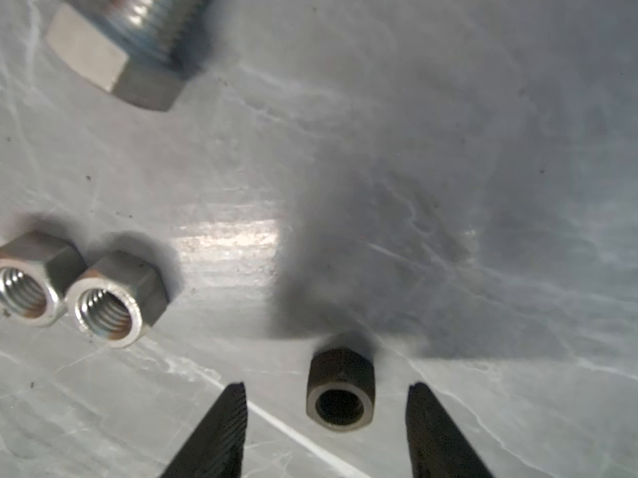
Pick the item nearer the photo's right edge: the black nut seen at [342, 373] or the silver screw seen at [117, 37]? the black nut
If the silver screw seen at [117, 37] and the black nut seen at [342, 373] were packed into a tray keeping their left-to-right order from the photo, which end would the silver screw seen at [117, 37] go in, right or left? left
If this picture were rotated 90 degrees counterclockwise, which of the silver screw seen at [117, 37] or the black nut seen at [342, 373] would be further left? the silver screw
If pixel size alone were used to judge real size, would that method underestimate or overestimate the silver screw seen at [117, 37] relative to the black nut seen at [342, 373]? overestimate
